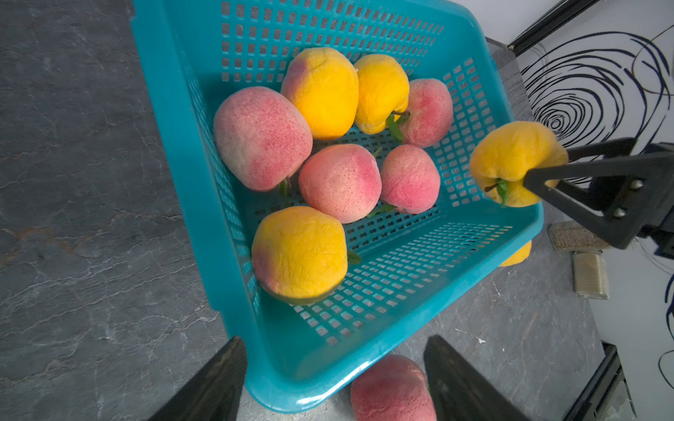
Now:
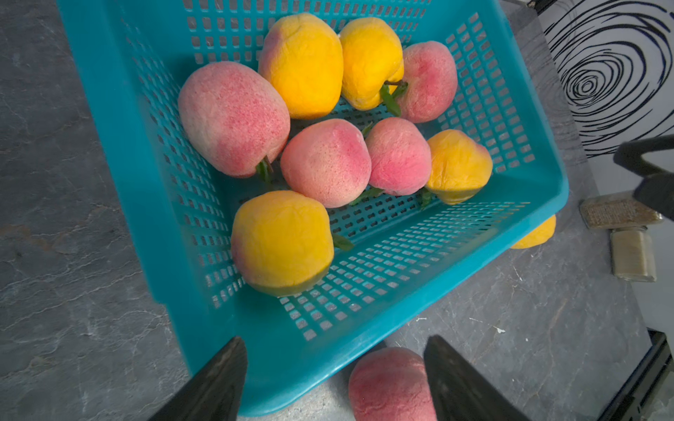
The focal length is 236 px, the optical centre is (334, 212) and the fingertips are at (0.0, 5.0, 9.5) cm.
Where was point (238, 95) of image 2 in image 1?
[274, 120]
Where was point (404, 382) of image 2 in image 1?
[404, 386]
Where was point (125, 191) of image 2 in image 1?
[185, 200]
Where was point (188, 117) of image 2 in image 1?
[225, 136]
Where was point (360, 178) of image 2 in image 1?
[372, 199]
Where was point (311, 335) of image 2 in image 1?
[334, 341]
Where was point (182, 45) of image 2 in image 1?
[213, 64]
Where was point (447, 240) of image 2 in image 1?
[444, 257]
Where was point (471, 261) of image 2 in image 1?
[467, 278]
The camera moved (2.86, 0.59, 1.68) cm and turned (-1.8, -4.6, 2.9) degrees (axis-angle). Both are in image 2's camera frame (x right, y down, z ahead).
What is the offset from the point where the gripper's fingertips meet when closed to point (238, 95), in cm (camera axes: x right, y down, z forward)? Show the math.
Same point in image 1: (274, 120)
Lens distortion: small
With the camera's turn undone = (274, 120) rotated by (1.8, 4.6, -2.9) degrees = (288, 116)
Shift in x = 288 - 238 = 50 px
Pixels from centre = 288 - 334 = -46 px
Depth = (focal length * move right - pixels from centre * move ahead) / shift = (236 * 2.86 - (-46) * 1.68) / 50 = (674.96 - (-77.28)) / 50 = 752.24 / 50 = 15.0 cm
Right of the camera: about -6.1 cm
Down from the camera: about -7.0 cm
From the fingertips = (right, down, depth) - fingertips = (-6.1, -7.0, 15.0) - (0.0, 5.0, 9.5) = (-6.1, -12.0, 5.5) cm
Would the fingertips close on that exact spot? no
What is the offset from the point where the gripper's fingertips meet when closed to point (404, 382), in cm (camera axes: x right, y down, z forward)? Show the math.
Same point in image 1: (404, 386)
Lens distortion: small
With the camera's turn undone = (404, 386) rotated by (1.8, 4.6, -2.9) degrees = (432, 375)
Shift in x = 432 - 404 = 28 px
Pixels from centre = 432 - 334 = 98 px
Depth = (focal length * move right - pixels from centre * move ahead) / shift = (236 * 2.86 - 98 * 1.68) / 28 = (674.96 - 164.64) / 28 = 510.32 / 28 = 18.2 cm
Right of the camera: about 5.4 cm
Down from the camera: about 12.3 cm
From the fingertips = (right, down, depth) - fingertips = (5.4, 12.3, 18.2) - (0.0, 5.0, 9.5) = (5.4, 7.3, 8.7) cm
Would the fingertips close on that exact spot? no
